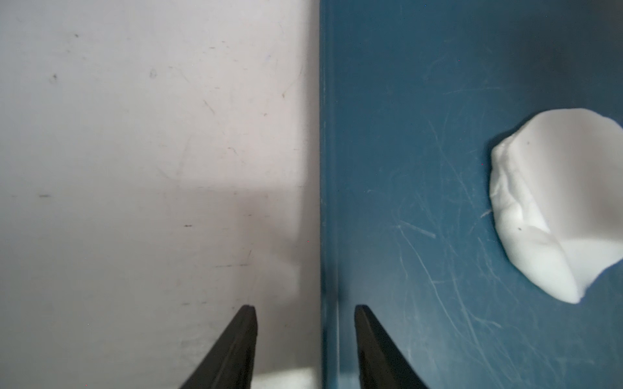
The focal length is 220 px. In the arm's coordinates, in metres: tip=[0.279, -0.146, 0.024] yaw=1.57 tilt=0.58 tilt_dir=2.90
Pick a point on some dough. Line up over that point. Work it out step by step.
Dough: pixel (556, 173)
Going straight down, the gripper lands at: (303, 300)
Gap right in the picture: about 0.135 m
Gap up in the picture: about 0.059 m
Picture right, in the arm's axes = (cos(yaw), sin(yaw)) = (cos(1.57), sin(1.57)) = (0.001, 1.000)
Picture up, in the arm's axes = (-sin(yaw), cos(yaw)) = (-1.000, 0.001)
Move = gap right * picture right + gap up * picture up = 0.135 * (0.001, 1.000) + 0.059 * (-1.000, 0.001) = (-0.059, 0.135) m
Goal = tip + move = (0.279, -0.146) + (-0.059, 0.135) = (0.220, -0.011) m
Length of the move = sqrt((-0.059)^2 + 0.135^2) = 0.147 m
Lined up before moving (within 0.02 m)? 0.147 >= 0.02, so no
